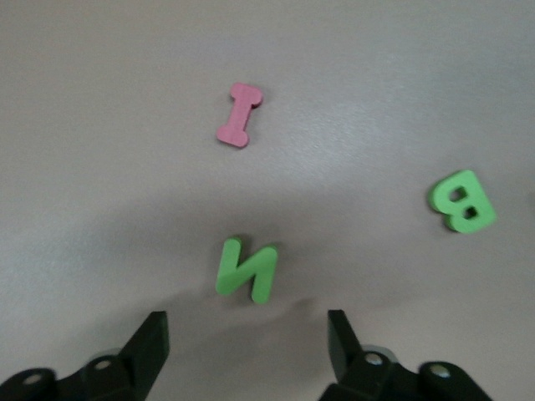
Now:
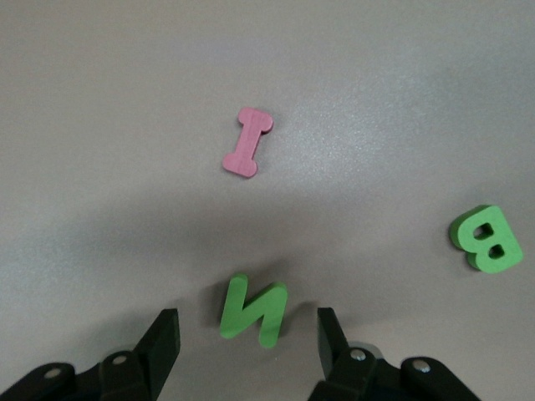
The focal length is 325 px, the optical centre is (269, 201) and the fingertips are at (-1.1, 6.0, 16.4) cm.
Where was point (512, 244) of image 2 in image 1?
[485, 206]
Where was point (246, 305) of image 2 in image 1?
[239, 264]
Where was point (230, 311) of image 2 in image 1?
[225, 269]
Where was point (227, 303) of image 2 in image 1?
[222, 262]
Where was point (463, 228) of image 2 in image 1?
[440, 192]
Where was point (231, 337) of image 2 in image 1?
[226, 294]
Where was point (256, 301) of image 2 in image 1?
[248, 260]
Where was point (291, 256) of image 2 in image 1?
[282, 226]
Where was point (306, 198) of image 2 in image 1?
[294, 168]
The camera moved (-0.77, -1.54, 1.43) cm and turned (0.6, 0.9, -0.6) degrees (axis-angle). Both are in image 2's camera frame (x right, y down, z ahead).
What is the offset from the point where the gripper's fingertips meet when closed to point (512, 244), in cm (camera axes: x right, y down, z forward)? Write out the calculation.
In image 1: (485, 206)
Lens distortion: small
Corrected for the turn = (485, 206) rotated by (-0.6, -0.9, 0.6) degrees = (478, 212)
Parallax in x = 478 - 512 = -34 px
Pixels from centre = 478 - 269 = 209 px
Depth = (focal length · move right - pixels from centre · move ahead) / parallax = (325 · (-0.77) - 209 · 1.43) / (-34) = (-250.25 - 298.87) / (-34) = -549.12 / (-34) = 16.2 cm
Right of the camera ≈ 12.3 cm
Down from the camera ≈ 2.1 cm
Offset = (right, down, depth) - fingertips = (12.3, 2.1, 16.2) - (-1.1, 6.0, 16.4) = (13.4, -3.9, -0.2) cm
Would the fingertips close on that exact spot? no
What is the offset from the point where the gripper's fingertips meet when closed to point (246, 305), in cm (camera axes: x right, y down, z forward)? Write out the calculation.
In image 1: (239, 264)
Lens distortion: small
Corrected for the turn = (239, 264) rotated by (-0.6, -0.9, 0.6) degrees = (233, 267)
Parallax in y = 267 - 305 = -38 px
Pixels from centre = 267 - 201 = 66 px
Depth = (focal length · move down - pixels from centre · move ahead) / parallax = (325 · (-1.54) - 66 · 1.43) / (-38) = (-500.5 - 94.38) / (-38) = -594.88 / (-38) = 15.7 cm
Right of the camera = (x - centre x) · depth / focal length = (246 - 269) · 15.7 / 325 = -1.1 cm
Down from the camera = (y - centre y) · depth / focal length = (305 - 201) · 15.7 / 325 = 5.0 cm
Offset = (right, down, depth) - fingertips = (-1.1, 5.0, 15.7) - (-1.1, 6.0, 16.4) = (0.0, -1.0, -0.7) cm
Would the fingertips close on that exact spot? maybe
